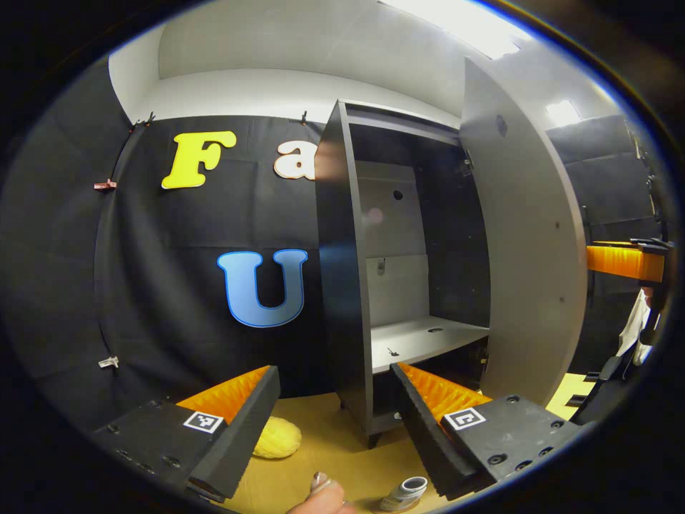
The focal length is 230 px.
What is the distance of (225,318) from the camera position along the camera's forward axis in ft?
2.222

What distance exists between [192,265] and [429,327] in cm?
79.9

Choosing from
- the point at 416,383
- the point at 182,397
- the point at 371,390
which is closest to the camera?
the point at 416,383

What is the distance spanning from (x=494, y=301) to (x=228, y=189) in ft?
3.078

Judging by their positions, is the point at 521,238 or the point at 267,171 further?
the point at 267,171

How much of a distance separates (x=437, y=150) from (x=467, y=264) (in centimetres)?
39.4

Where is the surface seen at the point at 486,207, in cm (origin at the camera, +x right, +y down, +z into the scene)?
(36.9, -14.4, 49.0)

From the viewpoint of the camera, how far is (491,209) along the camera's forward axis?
473mm

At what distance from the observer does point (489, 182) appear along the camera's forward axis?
0.463 metres

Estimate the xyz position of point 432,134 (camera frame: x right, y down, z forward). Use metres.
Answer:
(0.253, -0.381, 0.510)

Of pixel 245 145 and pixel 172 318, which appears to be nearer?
pixel 172 318

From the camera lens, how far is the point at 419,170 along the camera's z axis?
2.496 feet

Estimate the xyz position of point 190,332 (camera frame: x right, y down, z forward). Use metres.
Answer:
(-0.519, 0.295, 0.621)

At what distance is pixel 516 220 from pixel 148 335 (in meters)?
1.167

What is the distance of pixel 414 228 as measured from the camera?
0.768 metres

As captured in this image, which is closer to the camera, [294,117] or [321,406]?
[321,406]

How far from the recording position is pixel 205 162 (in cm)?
70.5

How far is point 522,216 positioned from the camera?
1.260 ft

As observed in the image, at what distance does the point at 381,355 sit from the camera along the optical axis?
0.445 m

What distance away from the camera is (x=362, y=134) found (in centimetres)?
51.2

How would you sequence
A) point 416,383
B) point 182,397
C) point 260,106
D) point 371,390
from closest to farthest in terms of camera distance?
point 416,383
point 371,390
point 182,397
point 260,106

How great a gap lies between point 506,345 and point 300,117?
1299 millimetres

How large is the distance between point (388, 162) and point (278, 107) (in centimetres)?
69.3
